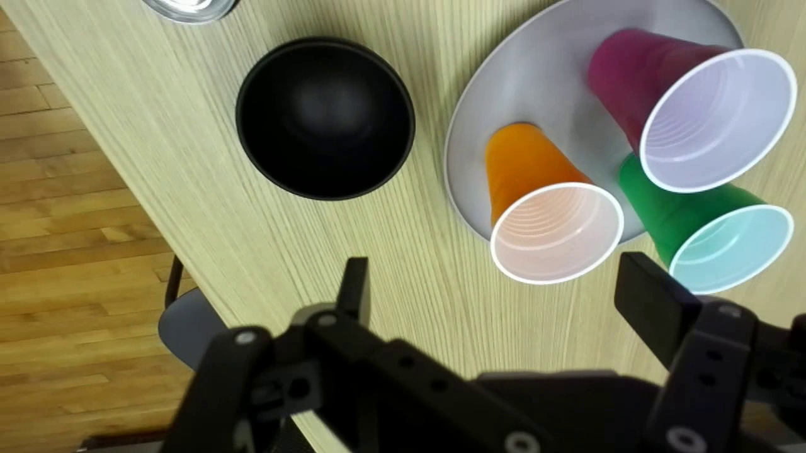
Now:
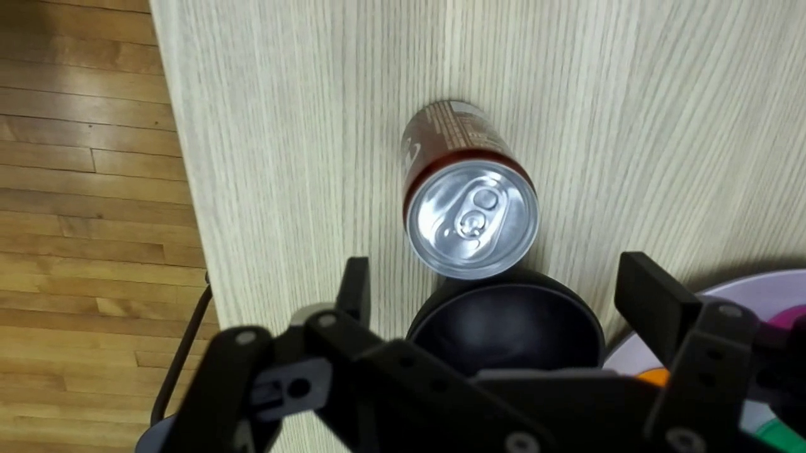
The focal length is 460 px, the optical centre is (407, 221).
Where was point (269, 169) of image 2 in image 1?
[80, 0]
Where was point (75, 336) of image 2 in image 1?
[96, 267]
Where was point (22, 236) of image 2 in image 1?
[12, 185]
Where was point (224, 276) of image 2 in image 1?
[94, 118]
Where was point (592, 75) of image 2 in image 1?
out of view
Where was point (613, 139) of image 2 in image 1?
out of view
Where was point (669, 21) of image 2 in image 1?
out of view
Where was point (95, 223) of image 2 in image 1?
[71, 158]
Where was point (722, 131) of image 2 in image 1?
out of view
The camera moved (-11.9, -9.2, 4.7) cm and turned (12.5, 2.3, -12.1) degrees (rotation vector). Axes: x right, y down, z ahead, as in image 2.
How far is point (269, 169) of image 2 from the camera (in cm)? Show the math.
In image 1: (80, 0)
Lens distortion: small
With the camera's turn undone = (80, 0) rotated by (-12.5, -2.3, 12.1) degrees = (123, 49)
Parallax in x = 123 − 269 = -146 px
Pixels from centre = 123 − 407 = -284 px
Depth = (focal length × move right − pixels from centre × move ahead) ÷ parallax = (460 × (-11.9) − (-284) × 4.7) ÷ (-146) = (-5474 − (-1334.8)) ÷ (-146) = -4139.2 ÷ (-146) = 28.4 cm
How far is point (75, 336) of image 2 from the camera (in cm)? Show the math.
In image 1: (96, 267)
Lens distortion: small
With the camera's turn undone = (96, 267) rotated by (-12.5, -2.3, 12.1) degrees = (44, 300)
Parallax in y = 300 − 336 = -36 px
Pixels from centre = 300 − 221 = 79 px
Depth = (focal length × move down − pixels from centre × move ahead) ÷ parallax = (460 × (-9.2) − 79 × 4.7) ÷ (-36) = (-4232 − 371.3) ÷ (-36) = -4603.3 ÷ (-36) = 127.9 cm
